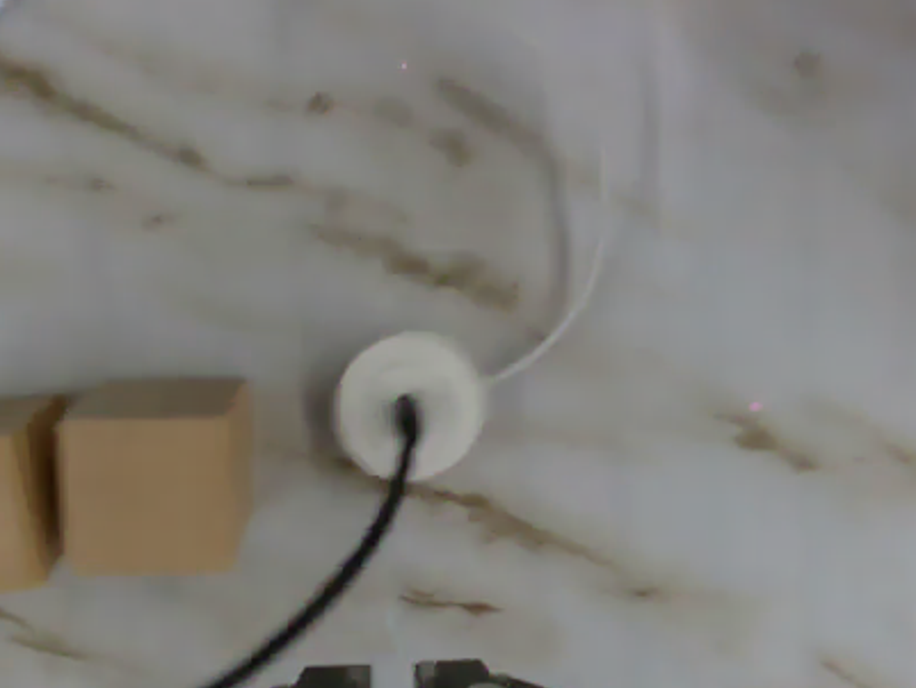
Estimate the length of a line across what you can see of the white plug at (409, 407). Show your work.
True span ≈ 5.8 cm
Edges: (358, 356), (460, 458)
Span in pixels = √((460 - 358)² + (458 - 356)²) = 144 px
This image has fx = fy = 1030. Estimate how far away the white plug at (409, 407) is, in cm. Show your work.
Distance = focal length · true span / span in pixels = 1030 · 5.8 / 144 = 41.5 cm
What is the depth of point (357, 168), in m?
0.40
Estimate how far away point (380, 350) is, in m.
0.41
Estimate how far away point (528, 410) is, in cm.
43.2
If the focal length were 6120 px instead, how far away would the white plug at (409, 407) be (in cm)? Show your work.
Distance = focal length · true span / span in pixels = 6120 · 5.8 / 144 = 246.5 cm
